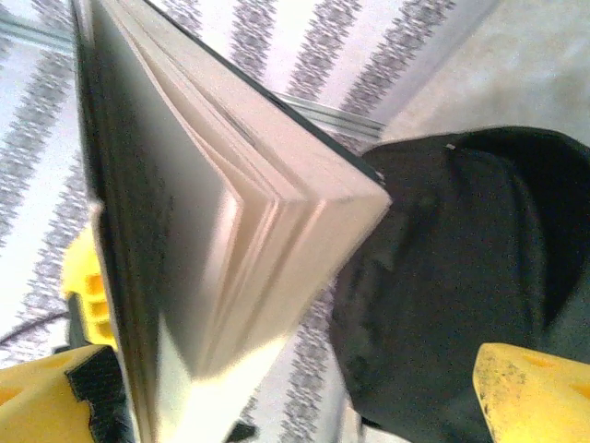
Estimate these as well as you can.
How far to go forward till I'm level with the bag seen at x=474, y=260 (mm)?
Along the tool axis, the bag seen at x=474, y=260 sits beyond the tool tip by 189 mm.
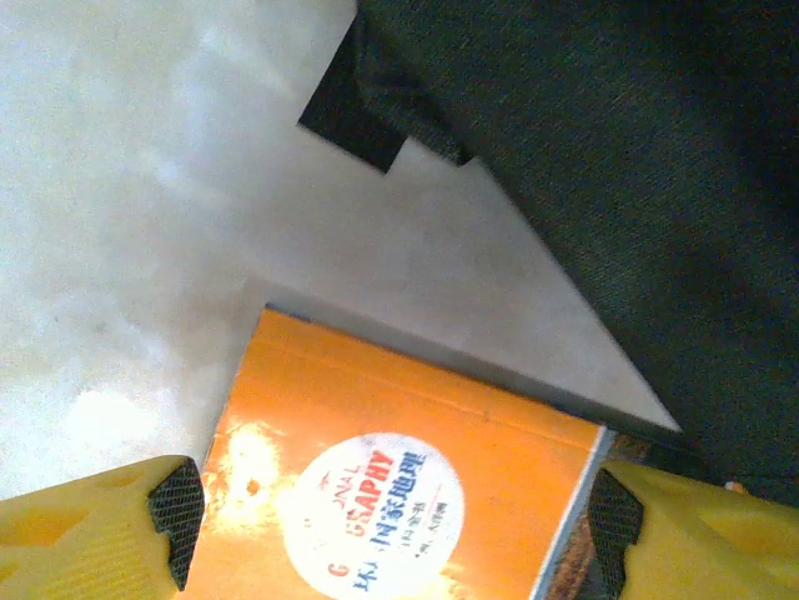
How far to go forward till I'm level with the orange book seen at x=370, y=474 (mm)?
Along the tool axis, the orange book seen at x=370, y=474 sits beyond the tool tip by 32 mm.
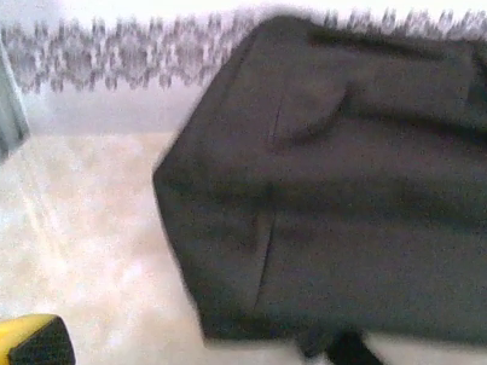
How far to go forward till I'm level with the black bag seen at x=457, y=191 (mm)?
Along the tool axis, the black bag seen at x=457, y=191 sits beyond the tool tip by 114 mm.
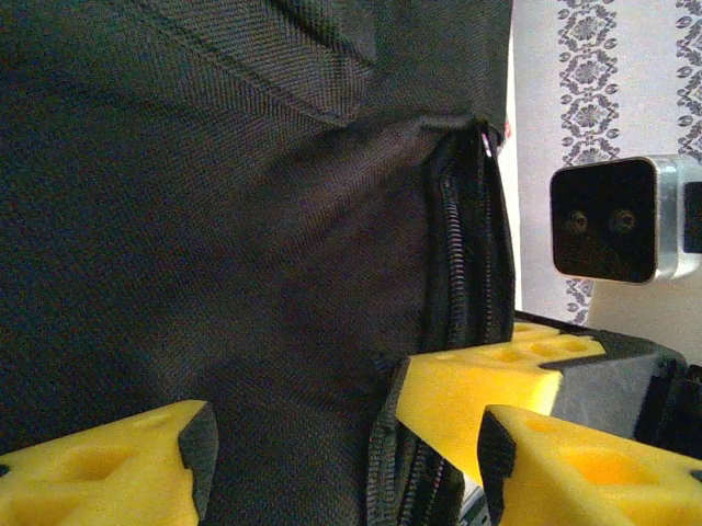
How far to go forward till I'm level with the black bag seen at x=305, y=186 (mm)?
Along the tool axis, the black bag seen at x=305, y=186 sits beyond the tool tip by 51 mm.
